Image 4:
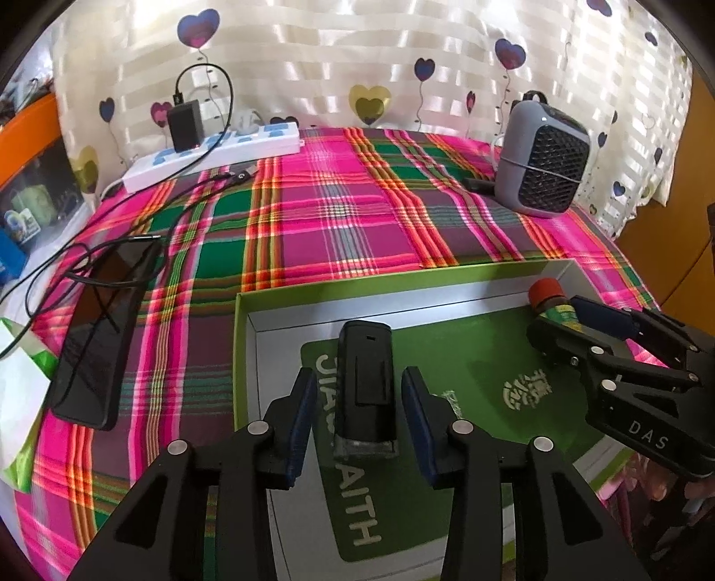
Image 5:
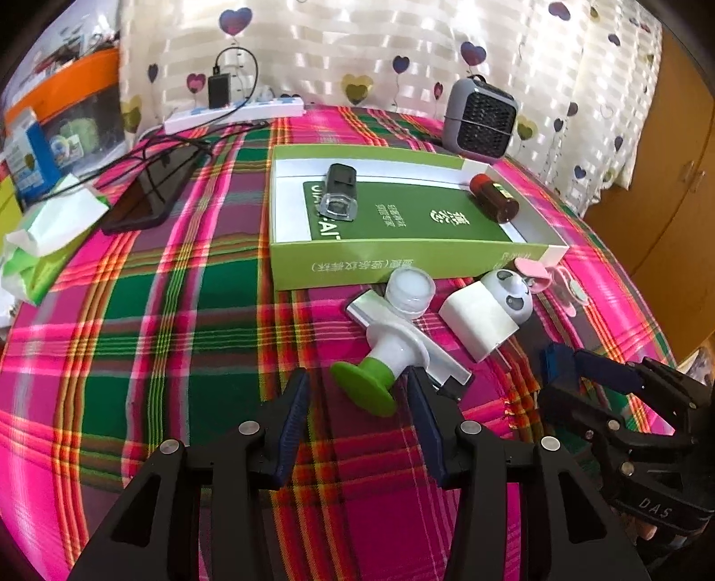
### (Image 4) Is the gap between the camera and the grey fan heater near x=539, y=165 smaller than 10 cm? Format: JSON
{"estimate": false}

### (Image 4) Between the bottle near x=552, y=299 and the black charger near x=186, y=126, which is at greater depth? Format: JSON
{"estimate": "black charger"}

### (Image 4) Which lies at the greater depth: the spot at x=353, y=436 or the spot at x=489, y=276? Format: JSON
{"estimate": "spot at x=489, y=276"}

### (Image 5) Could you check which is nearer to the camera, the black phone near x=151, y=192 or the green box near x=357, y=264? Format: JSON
{"estimate": "green box"}

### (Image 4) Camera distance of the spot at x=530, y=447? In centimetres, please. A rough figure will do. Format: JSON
{"estimate_cm": 6}

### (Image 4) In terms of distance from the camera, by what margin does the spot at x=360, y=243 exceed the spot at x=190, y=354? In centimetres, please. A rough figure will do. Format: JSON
{"estimate_cm": 7}

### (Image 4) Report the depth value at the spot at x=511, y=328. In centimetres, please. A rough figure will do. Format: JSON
{"estimate_cm": 16}

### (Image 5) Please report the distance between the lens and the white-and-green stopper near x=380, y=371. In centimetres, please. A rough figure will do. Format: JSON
{"estimate_cm": 11}

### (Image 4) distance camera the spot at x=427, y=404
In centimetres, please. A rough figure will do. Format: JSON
{"estimate_cm": 9}

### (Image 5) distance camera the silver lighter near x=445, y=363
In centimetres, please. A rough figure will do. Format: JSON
{"estimate_cm": 13}

